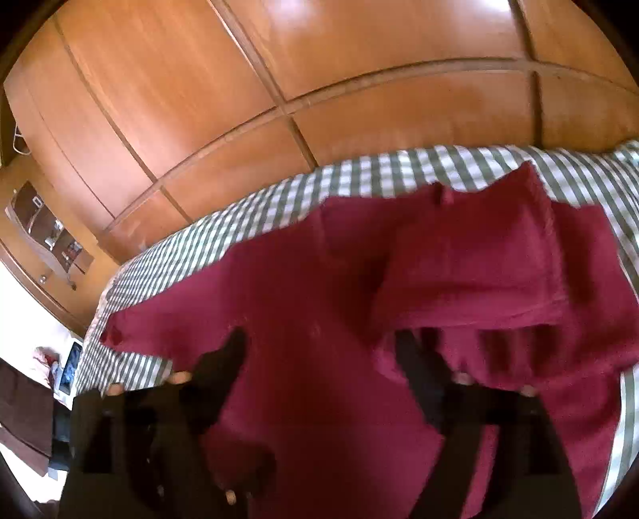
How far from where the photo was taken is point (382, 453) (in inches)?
4.60

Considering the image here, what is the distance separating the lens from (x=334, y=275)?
22.3 centimetres

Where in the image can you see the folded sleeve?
(471, 272)

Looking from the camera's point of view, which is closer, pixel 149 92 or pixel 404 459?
pixel 404 459

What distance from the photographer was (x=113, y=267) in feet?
3.10

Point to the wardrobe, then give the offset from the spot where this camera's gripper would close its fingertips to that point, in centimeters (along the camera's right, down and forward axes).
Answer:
(280, 80), offset (-5.5, -30.5, 14.9)

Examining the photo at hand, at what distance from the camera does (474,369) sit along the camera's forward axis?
12.7 cm

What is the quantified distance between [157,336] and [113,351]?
226 mm

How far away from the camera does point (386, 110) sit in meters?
0.29

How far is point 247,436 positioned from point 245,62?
1.478ft

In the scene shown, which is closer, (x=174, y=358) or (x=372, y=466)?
(x=372, y=466)

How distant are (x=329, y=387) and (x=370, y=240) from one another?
0.451 feet

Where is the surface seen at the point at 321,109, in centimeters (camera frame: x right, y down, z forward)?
(0.6, -23.0, 30.7)

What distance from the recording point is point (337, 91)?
280mm

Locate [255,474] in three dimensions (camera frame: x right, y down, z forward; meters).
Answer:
(-0.047, 0.156, 0.131)

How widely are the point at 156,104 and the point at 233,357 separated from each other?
496 mm

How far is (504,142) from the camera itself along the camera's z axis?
259 millimetres

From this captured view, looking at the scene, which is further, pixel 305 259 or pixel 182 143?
pixel 182 143

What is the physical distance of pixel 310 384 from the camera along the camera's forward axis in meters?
0.17
